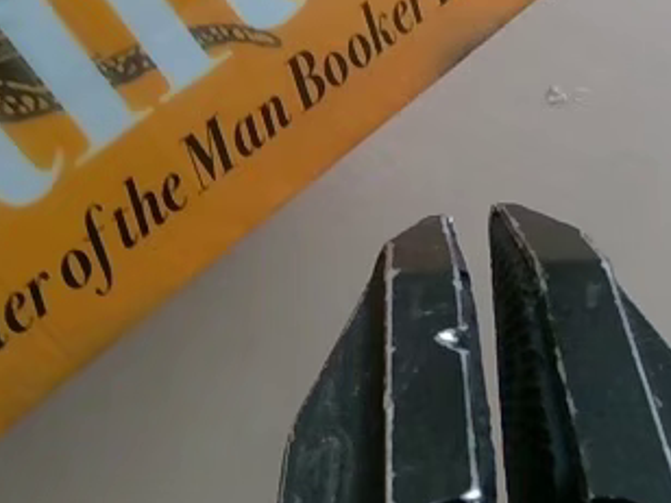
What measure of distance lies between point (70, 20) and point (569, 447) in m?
0.068

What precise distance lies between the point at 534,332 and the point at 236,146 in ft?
0.146

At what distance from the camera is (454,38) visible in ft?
0.356

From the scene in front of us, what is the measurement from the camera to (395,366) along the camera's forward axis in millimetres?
70

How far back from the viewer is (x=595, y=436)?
0.063m

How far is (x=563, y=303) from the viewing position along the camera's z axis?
0.074 meters

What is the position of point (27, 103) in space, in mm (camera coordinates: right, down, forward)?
(-33, -16, 94)

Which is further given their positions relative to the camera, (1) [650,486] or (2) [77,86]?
(2) [77,86]

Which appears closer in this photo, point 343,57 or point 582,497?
point 582,497

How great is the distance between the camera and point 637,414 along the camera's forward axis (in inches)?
2.57

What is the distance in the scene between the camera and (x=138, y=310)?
100 millimetres

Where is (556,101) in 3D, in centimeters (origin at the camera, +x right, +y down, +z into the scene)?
(4.3, -2.9, 16.4)

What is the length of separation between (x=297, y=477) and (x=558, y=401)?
0.067ft

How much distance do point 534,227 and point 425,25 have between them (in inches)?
1.39

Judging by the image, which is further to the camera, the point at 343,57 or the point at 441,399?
the point at 343,57

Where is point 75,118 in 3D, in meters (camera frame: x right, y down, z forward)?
(-0.029, -0.015, 0.096)

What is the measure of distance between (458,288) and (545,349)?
0.011 m

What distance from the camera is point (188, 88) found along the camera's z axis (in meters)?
0.099

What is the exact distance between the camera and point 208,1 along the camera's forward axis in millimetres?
99

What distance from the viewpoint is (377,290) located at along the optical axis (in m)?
0.079
